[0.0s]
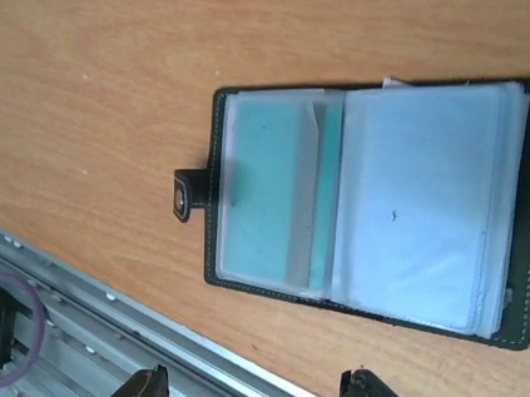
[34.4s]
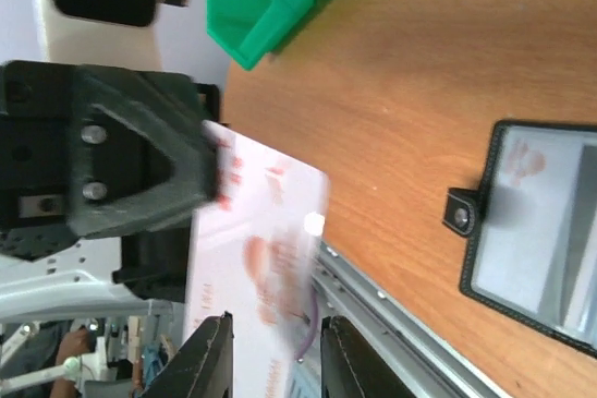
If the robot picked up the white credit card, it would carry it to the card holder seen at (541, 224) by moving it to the right in the frame.
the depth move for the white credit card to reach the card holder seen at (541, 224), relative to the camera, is farther
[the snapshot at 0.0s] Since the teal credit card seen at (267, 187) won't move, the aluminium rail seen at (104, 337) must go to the right in the image to meet it.
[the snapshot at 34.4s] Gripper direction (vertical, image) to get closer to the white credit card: up.
